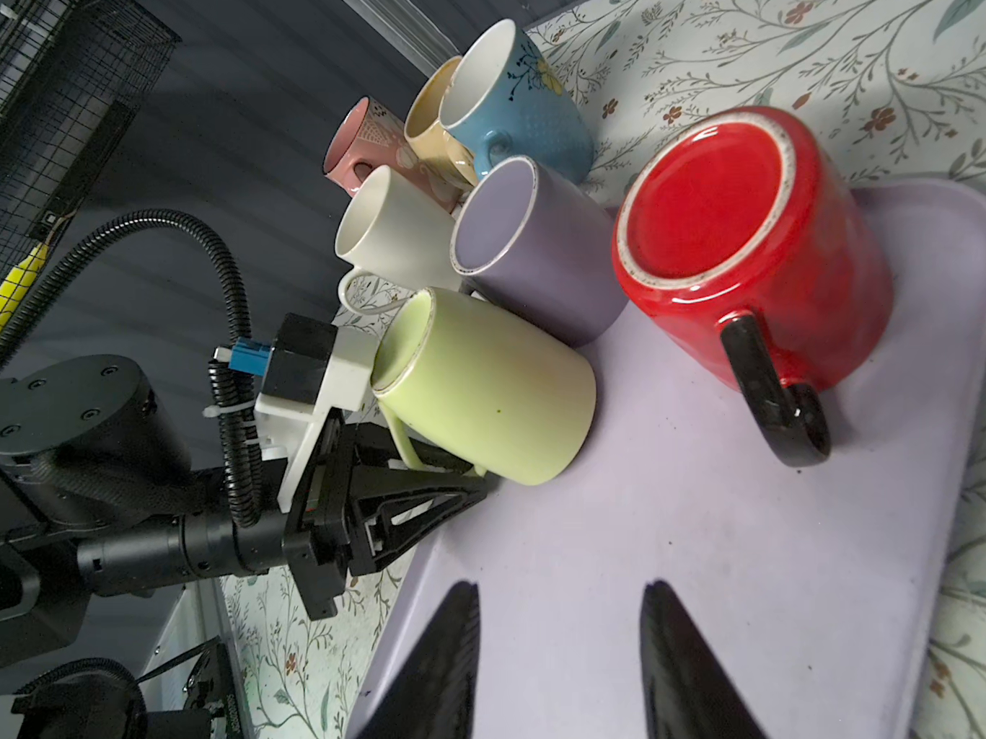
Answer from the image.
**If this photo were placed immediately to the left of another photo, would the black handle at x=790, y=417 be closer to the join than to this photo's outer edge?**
yes

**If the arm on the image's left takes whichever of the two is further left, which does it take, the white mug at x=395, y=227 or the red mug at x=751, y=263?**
the white mug

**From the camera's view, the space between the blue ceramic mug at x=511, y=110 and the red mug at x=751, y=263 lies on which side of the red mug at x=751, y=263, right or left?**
left

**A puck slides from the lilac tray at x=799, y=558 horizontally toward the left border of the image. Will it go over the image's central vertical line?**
yes

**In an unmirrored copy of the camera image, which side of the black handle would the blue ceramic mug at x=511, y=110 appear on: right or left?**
left

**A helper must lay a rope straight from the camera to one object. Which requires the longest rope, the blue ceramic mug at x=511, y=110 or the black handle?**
the blue ceramic mug

